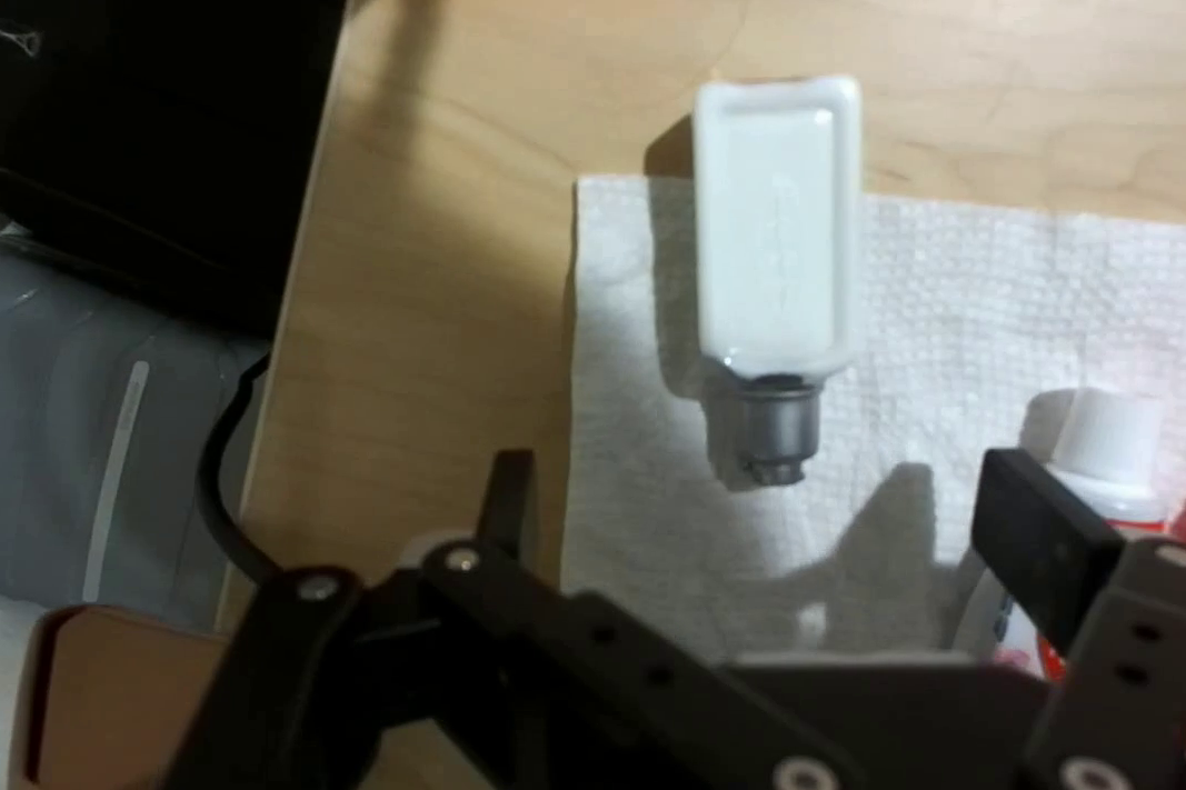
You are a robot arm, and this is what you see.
* **3D dist the small white bottle at (x=778, y=229) to the small white-capped tube at (x=1110, y=446):** 8.0 cm
* **length estimate for the small white bottle:** 7.9 cm
